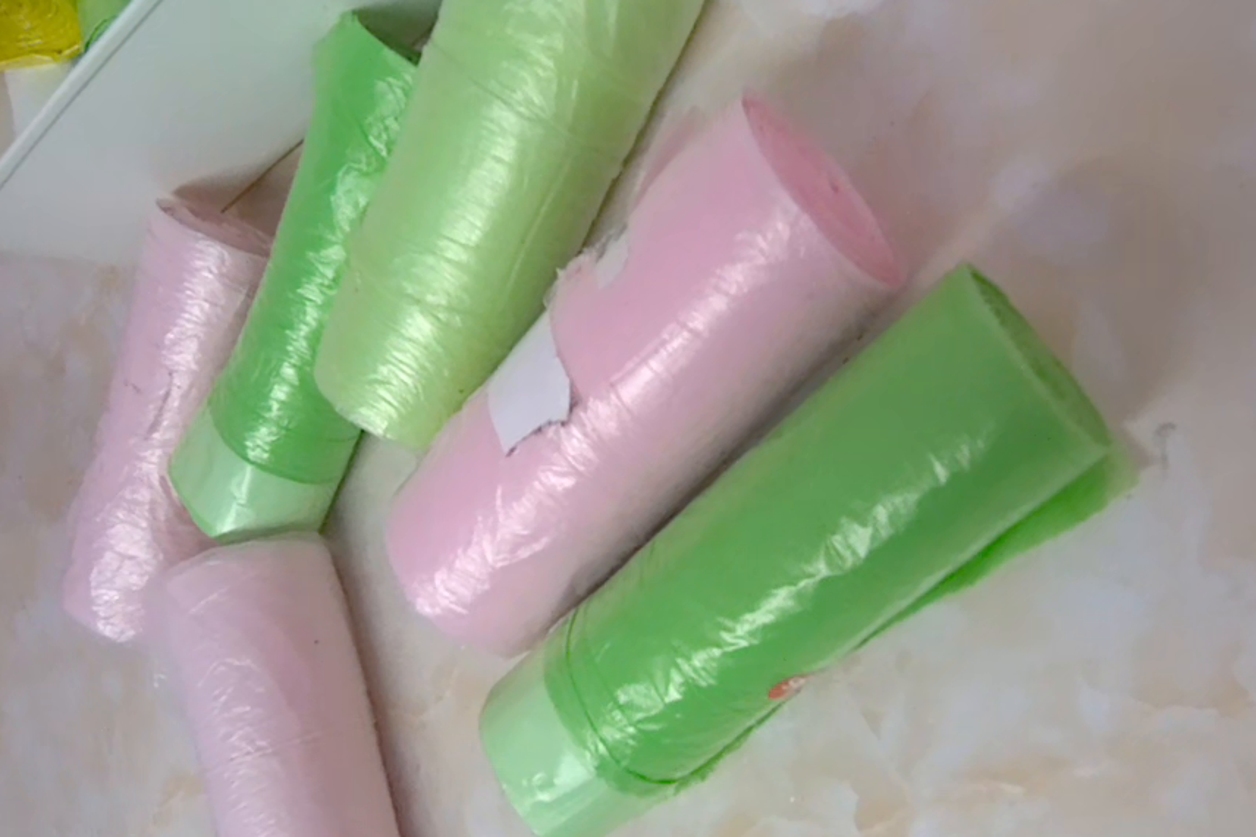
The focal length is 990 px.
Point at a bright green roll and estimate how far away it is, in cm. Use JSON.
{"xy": [264, 453], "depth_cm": 29.4}
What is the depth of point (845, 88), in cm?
22.5
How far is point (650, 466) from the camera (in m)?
0.21
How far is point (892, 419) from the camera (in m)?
0.18
